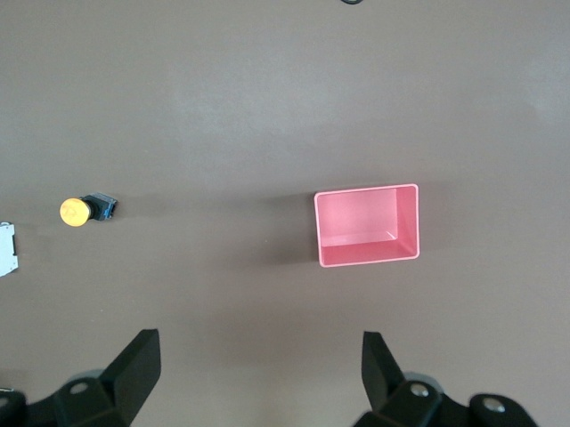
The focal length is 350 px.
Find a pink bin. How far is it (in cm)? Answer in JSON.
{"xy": [367, 226], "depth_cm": 55.6}
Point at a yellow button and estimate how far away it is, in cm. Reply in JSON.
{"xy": [74, 211], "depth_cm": 46.4}
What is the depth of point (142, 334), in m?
0.146
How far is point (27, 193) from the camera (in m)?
0.538
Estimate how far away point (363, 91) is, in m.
0.516
